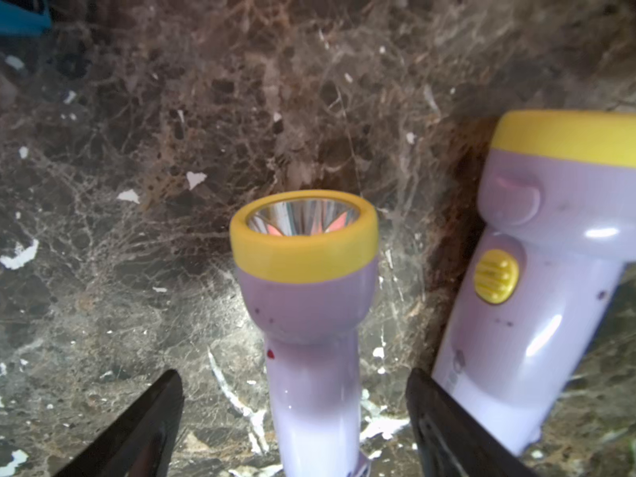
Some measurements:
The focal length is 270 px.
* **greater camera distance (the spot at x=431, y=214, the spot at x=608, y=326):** The spot at x=608, y=326
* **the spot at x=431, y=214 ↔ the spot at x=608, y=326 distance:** 10 cm
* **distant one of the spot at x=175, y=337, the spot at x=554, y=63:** The spot at x=175, y=337
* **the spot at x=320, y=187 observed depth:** 11 cm
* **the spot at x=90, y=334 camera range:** 12 cm
